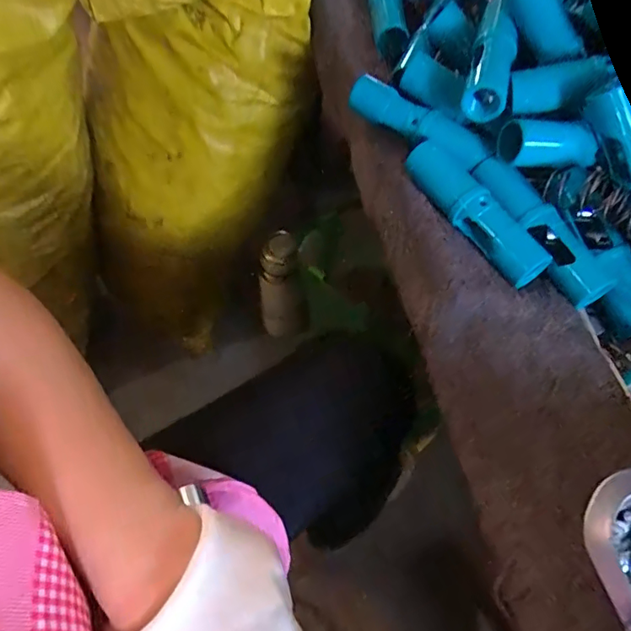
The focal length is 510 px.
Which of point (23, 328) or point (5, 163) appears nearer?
point (23, 328)

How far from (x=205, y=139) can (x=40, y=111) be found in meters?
0.166

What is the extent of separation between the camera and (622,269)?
336 mm

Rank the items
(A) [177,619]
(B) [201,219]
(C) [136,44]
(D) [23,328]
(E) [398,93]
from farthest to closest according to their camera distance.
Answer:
(B) [201,219], (C) [136,44], (E) [398,93], (D) [23,328], (A) [177,619]

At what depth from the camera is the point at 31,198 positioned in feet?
1.969

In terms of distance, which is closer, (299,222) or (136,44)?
(136,44)

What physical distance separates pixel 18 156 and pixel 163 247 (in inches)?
9.48

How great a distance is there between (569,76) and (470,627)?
0.719m

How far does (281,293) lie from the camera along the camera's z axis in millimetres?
888

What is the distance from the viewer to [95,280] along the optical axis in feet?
2.435

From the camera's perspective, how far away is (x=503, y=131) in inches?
13.75

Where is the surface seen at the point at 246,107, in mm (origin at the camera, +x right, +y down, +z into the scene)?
(-70, -212, 523)

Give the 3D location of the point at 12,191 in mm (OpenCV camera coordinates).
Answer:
(-339, -139, 575)

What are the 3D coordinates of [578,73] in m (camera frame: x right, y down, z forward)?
(0.174, -0.160, 0.340)

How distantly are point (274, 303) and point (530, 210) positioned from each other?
23.53 inches

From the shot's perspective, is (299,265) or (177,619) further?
(299,265)

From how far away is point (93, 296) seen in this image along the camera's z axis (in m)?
0.754

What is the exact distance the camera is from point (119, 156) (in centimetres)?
61.2

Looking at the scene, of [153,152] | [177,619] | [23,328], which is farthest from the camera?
[153,152]

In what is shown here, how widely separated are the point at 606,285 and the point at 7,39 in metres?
0.499

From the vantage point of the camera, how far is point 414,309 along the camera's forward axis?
14.55 inches

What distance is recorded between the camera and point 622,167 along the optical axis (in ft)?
1.095

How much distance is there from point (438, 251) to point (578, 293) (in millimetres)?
93
